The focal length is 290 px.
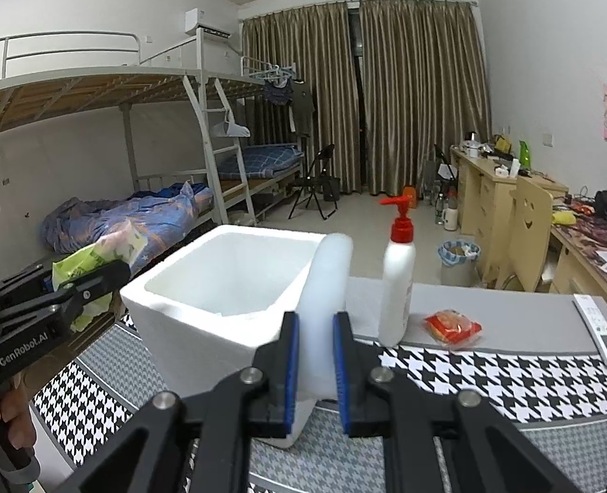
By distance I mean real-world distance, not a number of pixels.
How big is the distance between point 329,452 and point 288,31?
4.346m

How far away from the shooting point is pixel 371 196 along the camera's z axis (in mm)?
3767

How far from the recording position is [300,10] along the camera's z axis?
298.6cm

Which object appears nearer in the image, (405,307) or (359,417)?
(359,417)

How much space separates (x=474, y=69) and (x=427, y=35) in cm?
72.1

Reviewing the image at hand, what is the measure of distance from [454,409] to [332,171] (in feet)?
12.974

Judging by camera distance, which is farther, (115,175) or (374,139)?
(374,139)

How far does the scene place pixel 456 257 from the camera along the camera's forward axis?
5.036 feet

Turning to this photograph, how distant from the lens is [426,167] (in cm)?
315.5

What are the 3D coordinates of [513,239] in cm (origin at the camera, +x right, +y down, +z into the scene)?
(95.3, -3.0, 105.8)

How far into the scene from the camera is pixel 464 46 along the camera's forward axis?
8.299 ft

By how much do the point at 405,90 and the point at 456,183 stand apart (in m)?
1.393

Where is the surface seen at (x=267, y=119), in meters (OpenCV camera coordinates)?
(-0.528, -1.836, 3.863)

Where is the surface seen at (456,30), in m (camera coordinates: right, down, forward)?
(1.890, -2.732, 2.468)

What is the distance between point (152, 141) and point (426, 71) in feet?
10.764

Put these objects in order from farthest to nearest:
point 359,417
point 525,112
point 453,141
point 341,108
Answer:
point 341,108, point 453,141, point 525,112, point 359,417

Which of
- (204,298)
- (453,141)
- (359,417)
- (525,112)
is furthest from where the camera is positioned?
(453,141)

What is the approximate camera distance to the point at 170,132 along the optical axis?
2705mm

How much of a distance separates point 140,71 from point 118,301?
4.496 feet

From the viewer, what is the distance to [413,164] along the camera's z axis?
3456 mm

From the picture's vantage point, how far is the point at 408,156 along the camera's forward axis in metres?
3.440

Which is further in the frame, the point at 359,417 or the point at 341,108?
the point at 341,108

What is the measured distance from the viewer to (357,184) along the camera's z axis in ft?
12.634
